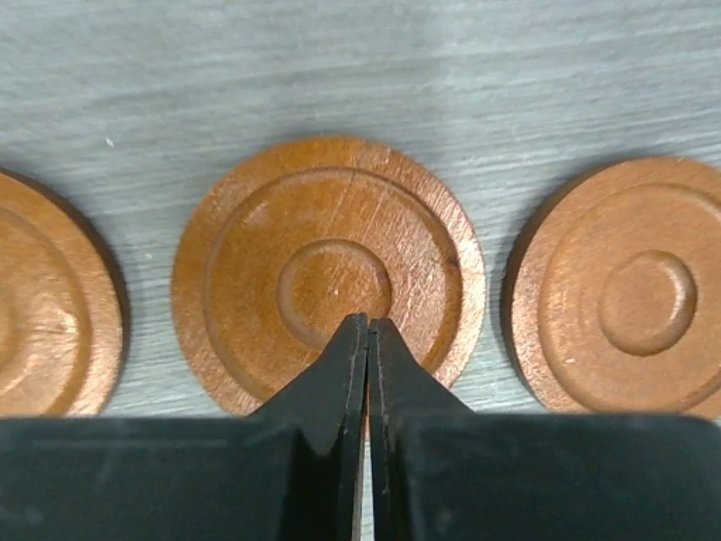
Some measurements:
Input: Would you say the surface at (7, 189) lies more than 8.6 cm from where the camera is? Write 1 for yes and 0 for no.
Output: 1
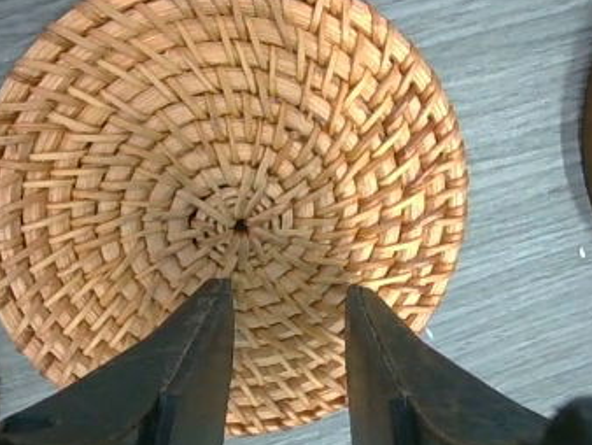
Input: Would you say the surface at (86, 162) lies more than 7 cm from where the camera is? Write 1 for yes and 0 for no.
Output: 1
